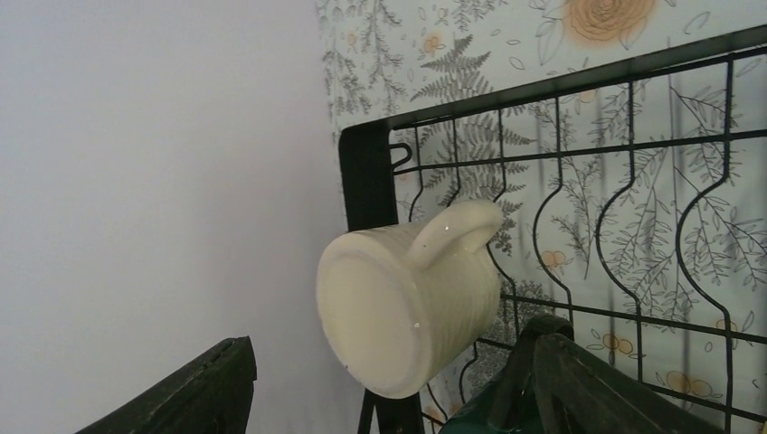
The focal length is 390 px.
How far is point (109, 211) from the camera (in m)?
0.276
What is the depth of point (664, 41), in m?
0.192
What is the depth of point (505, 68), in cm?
25.6
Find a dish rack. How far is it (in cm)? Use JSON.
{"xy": [368, 169], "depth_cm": 30.0}
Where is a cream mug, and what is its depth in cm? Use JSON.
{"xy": [408, 282], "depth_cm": 20.6}
